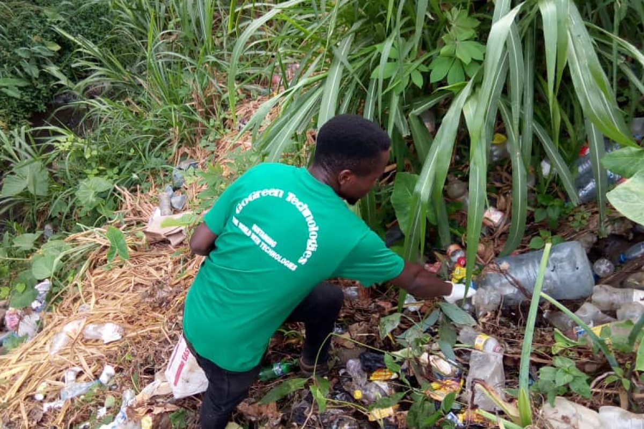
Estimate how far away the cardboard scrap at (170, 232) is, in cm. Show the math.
Endpoints: (143, 230), (185, 230)
Real size ~ 21.4 cm
Size in pixels = 185 - 143 = 42 px
Focal length ~ 530 px
Distance = focal length * real size / size in pixels = 530 * 21.4 / 42 = 270.0 cm
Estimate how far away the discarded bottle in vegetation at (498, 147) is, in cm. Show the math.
Endpoints: (499, 132), (498, 161)
Real size ~ 11.4 cm
Size in pixels = sqrt((499 - 498)**2 + (161 - 132)**2) = 29 px
Distance = focal length * real size / size in pixels = 530 * 11.4 / 29 = 208.3 cm
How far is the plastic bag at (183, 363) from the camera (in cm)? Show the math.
Endpoints: (179, 337), (203, 392)
Real size ~ 20.7 cm
Size in pixels = sqrt((203 - 179)**2 + (392 - 337)**2) = 60 px
Distance = focal length * real size / size in pixels = 530 * 20.7 / 60 = 182.8 cm
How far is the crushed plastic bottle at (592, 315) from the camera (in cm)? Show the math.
Endpoints: (581, 304), (608, 322)
Real size ~ 10.7 cm
Size in pixels = sqrt((608 - 581)**2 + (322 - 304)**2) = 32 px
Distance = focal length * real size / size in pixels = 530 * 10.7 / 32 = 177.2 cm
